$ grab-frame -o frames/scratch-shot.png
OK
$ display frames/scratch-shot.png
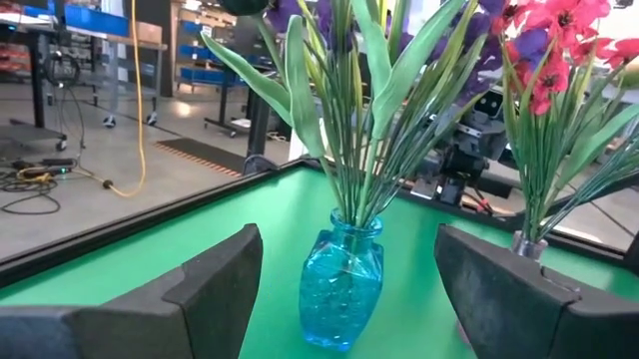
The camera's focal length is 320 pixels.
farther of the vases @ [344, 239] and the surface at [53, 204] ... The surface at [53, 204]
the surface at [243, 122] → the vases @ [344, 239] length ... 452.3 cm
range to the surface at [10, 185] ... 213.8 cm
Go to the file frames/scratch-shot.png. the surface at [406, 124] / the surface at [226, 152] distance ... 355.4 cm
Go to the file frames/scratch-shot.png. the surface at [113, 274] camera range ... 33.6 cm
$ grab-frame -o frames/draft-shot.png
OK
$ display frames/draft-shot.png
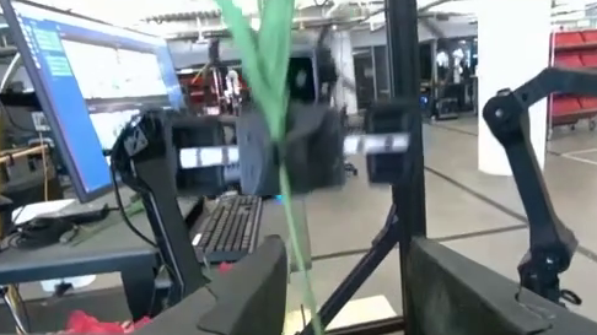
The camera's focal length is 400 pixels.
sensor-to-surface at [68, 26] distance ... 91.6 cm
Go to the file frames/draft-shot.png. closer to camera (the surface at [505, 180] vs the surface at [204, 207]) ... The surface at [204, 207]
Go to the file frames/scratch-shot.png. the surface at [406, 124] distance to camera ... 26.0 cm
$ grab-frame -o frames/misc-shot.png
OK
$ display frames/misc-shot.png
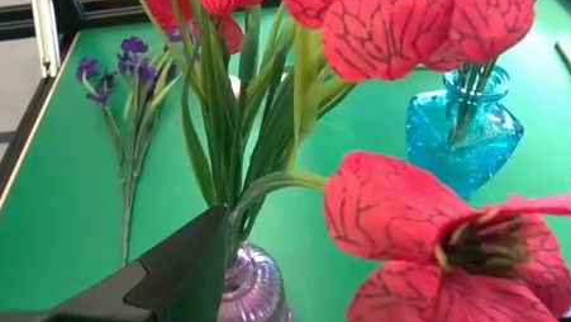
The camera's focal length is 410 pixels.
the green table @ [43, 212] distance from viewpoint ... 41.2 cm
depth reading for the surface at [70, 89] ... 54.4 cm
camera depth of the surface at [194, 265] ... 7.3 cm
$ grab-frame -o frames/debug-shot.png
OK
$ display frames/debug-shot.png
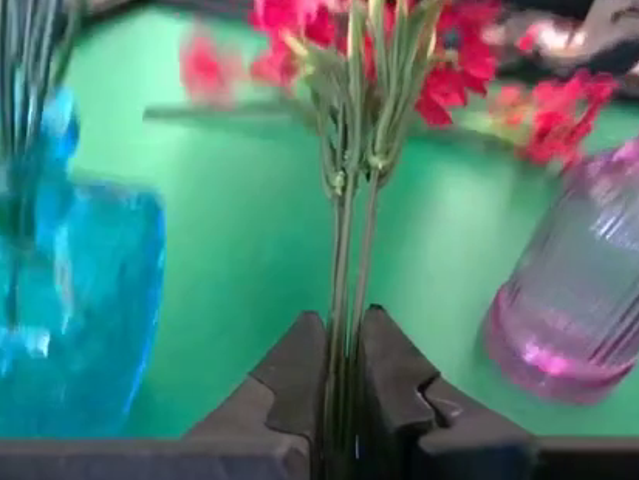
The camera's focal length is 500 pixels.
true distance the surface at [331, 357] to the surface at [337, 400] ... 0.9 cm
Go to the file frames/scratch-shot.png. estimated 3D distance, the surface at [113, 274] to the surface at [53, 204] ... 224.4 cm
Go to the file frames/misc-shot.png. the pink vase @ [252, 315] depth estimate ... 23.7 cm
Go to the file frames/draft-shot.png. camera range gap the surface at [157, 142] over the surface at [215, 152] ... 23.4 cm
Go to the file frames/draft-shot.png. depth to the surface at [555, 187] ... 382.4 cm
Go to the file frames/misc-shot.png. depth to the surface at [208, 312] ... 8.4 cm
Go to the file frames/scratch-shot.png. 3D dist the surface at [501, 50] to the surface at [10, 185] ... 291.8 cm
